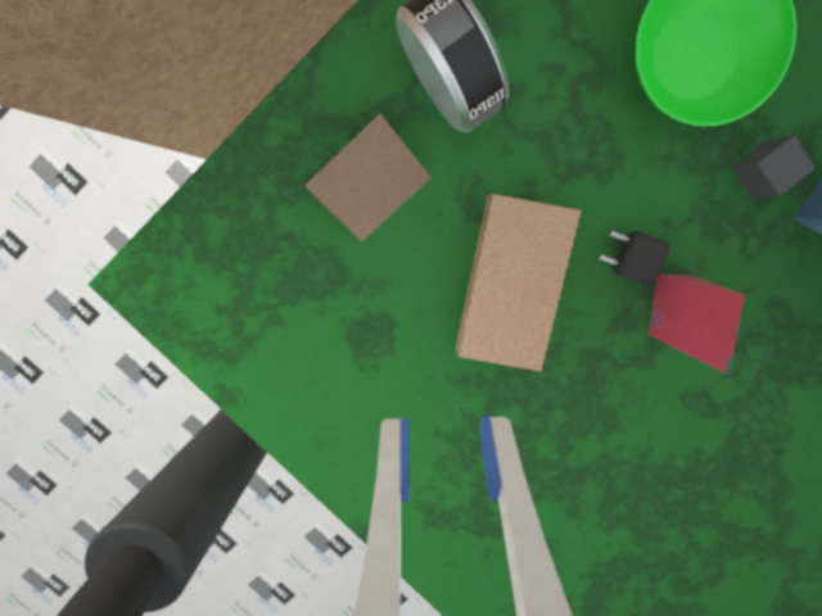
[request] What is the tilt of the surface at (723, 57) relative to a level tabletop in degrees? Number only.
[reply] 0
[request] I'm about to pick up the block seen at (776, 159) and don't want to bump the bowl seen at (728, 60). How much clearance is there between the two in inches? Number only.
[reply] 1.2
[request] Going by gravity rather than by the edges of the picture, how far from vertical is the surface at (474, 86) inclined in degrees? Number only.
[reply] 53
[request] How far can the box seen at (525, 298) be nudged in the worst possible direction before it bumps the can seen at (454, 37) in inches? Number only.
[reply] 1.8
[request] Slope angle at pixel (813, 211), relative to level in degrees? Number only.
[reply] 90
